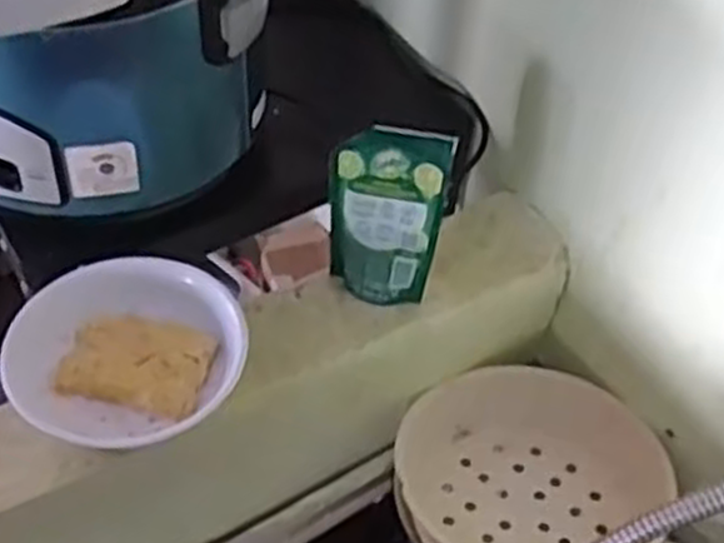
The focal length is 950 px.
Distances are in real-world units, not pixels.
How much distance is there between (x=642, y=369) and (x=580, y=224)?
0.131m

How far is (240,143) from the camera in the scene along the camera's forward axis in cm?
72.6

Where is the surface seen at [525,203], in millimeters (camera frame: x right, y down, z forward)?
(142, -59, 819)

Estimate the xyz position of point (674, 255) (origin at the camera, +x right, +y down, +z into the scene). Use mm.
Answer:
(230, -11, 694)

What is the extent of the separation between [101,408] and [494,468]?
1.167 ft

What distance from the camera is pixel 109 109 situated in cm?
68.9

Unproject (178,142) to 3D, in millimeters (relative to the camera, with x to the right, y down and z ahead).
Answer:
(-137, -96, 713)

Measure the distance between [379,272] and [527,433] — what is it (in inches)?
9.43

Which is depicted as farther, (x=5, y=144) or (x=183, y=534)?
(x=183, y=534)

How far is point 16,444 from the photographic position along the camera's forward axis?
0.650 m

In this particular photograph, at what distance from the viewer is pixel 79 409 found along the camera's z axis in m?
0.628

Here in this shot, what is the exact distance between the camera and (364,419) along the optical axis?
80.9cm

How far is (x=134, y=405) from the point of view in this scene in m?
0.629

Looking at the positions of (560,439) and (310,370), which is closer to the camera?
(310,370)

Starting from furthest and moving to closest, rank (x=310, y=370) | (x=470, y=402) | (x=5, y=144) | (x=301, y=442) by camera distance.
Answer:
(x=470, y=402)
(x=301, y=442)
(x=310, y=370)
(x=5, y=144)

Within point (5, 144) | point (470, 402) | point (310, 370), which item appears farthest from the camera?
point (470, 402)

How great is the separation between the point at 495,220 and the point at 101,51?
0.349 metres

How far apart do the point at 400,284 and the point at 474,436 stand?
197 mm

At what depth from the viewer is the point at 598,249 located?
76.3cm

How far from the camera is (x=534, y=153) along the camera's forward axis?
0.789 metres

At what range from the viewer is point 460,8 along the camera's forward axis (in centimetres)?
80.7

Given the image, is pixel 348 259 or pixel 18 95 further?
pixel 348 259

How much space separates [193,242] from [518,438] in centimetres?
33.7
